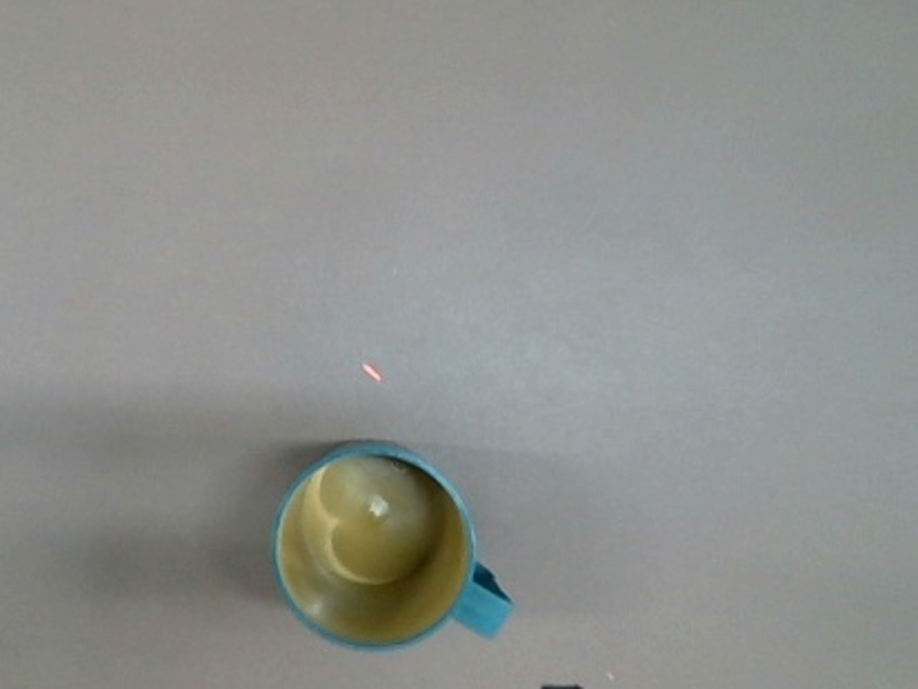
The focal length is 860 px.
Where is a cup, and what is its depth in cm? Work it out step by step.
Location: (374, 536)
Edge pixels: (288, 601), (470, 517)
Span in pixels = √((470 - 288)² + (601 - 517)²) = 200 px
Actual span ≈ 9.3 cm
Distance from the camera = focal length × actual span / span in pixels = 860 × 9.3 / 200 = 40.0 cm
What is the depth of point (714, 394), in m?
0.429
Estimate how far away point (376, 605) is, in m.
0.404
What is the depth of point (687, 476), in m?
0.430
